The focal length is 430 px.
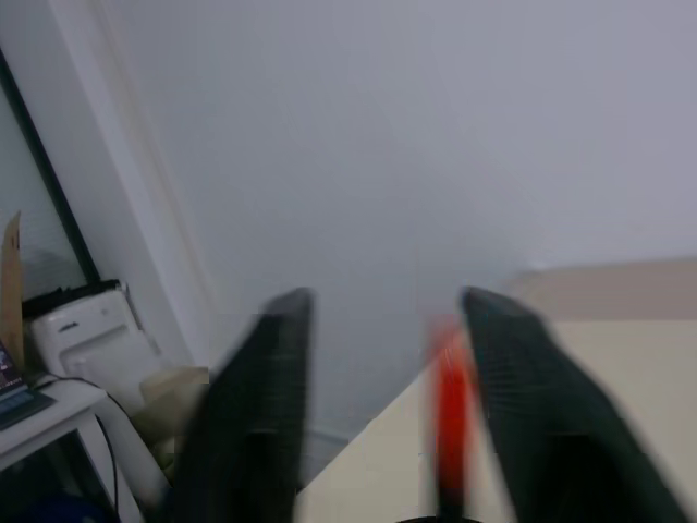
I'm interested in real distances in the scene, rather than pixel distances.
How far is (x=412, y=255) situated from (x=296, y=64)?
0.432 meters

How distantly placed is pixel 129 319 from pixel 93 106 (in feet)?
2.173

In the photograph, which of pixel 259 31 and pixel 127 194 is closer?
pixel 259 31

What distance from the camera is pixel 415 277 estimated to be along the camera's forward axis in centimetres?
84.6

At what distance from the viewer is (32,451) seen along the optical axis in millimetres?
842

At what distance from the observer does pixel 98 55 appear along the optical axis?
3.728 ft

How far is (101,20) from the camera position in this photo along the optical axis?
3.621 ft

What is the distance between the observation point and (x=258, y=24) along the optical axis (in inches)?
33.23

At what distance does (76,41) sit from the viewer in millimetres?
1103

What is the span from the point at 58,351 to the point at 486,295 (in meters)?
1.471

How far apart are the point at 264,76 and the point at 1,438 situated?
893 mm

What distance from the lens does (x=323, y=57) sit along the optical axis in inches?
31.30

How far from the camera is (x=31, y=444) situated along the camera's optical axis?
0.844 meters

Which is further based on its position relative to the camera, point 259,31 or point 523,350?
point 259,31

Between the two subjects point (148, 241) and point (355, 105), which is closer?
point (355, 105)

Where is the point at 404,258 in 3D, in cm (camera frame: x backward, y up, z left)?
(-84.6, 0.9, -10.7)

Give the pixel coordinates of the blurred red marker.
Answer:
(449, 420)

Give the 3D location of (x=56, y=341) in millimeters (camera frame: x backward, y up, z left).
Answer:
(-1244, -230, 859)
